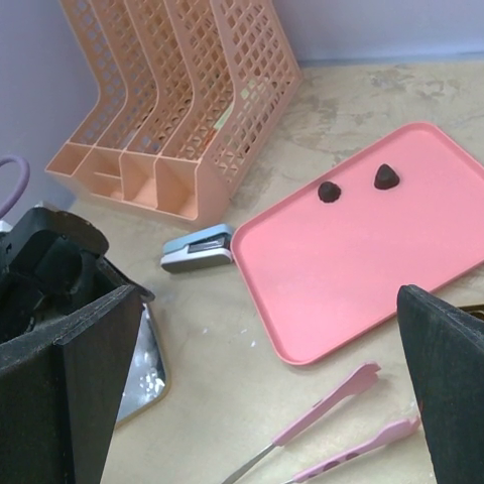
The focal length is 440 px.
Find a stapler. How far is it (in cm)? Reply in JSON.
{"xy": [197, 251], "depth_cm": 58.2}
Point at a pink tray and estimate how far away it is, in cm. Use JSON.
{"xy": [328, 256], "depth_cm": 52.7}
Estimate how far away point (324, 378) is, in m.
0.454
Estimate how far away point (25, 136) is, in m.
0.769
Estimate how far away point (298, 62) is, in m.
0.756
